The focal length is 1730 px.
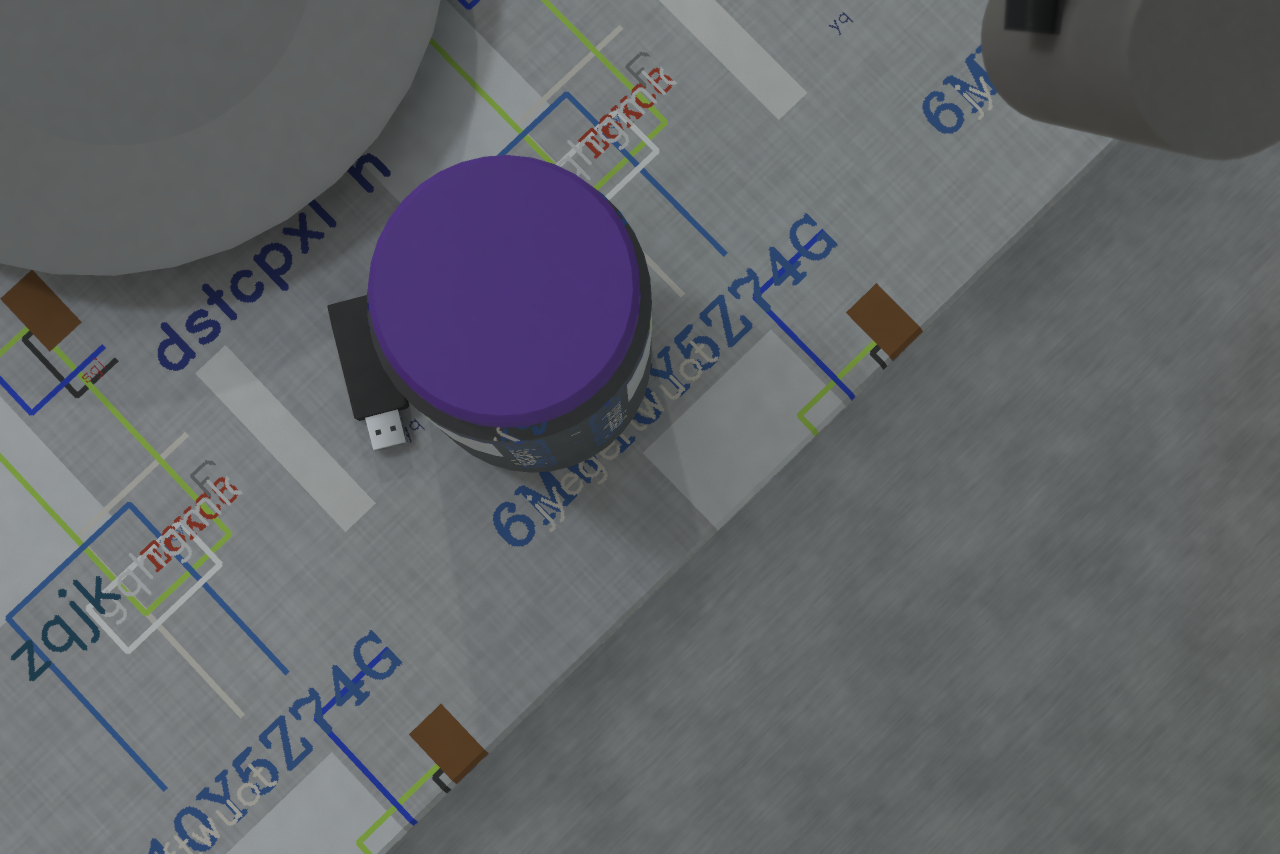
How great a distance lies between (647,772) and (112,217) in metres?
1.014

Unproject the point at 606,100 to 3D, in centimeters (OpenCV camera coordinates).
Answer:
(-1.2, -11.6, 61.7)

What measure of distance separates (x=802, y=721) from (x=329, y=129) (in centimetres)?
102.6

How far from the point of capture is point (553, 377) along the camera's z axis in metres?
0.470

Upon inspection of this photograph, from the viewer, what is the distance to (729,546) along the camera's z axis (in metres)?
1.541

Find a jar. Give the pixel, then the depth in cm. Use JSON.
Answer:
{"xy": [514, 311], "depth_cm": 47.2}

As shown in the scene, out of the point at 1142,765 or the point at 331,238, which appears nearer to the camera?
the point at 331,238

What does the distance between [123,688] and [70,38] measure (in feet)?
0.756

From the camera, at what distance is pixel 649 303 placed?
1.614 ft

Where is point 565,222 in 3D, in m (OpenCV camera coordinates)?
(-0.020, -0.056, 0.475)

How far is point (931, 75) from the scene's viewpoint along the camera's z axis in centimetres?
61.7

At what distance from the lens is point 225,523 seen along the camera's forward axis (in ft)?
1.974

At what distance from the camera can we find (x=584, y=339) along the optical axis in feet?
1.547

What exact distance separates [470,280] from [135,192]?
0.617ft

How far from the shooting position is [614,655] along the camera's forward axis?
1.532 m

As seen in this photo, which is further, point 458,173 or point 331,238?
point 331,238

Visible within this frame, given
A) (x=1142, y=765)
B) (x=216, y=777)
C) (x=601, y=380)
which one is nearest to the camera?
(x=601, y=380)

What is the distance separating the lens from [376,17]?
60.5 centimetres
